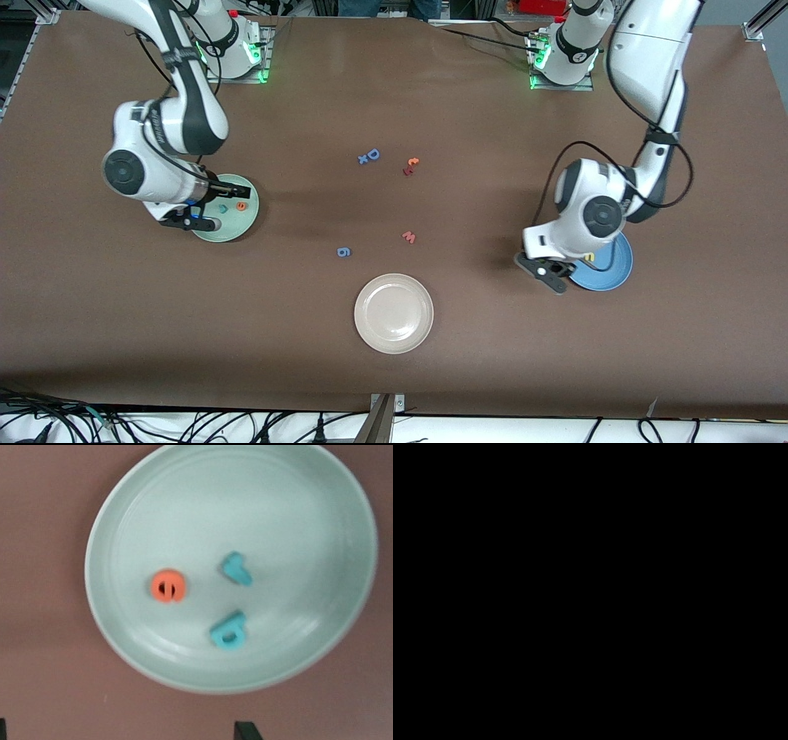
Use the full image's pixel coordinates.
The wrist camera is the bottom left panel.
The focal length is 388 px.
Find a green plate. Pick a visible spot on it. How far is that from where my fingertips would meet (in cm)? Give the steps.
Where the fingertips would meet: at (123, 729), depth ~ 16.4 cm
Green plate: at (325, 478), depth ~ 24.3 cm
Ahead = object depth - fingertip depth = 24.3 - 16.4 = 7.9 cm
Right of the fingertips ~ 12.3 cm
Down from the fingertips ~ -12.9 cm
Total distance = sqrt(ahead**2 + right**2 + down**2) = sqrt(7.9**2 + 12.3**2 + (-12.9)**2) = 19.5 cm
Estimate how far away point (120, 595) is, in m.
0.293
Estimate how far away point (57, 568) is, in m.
0.295
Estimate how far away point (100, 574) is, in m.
0.275
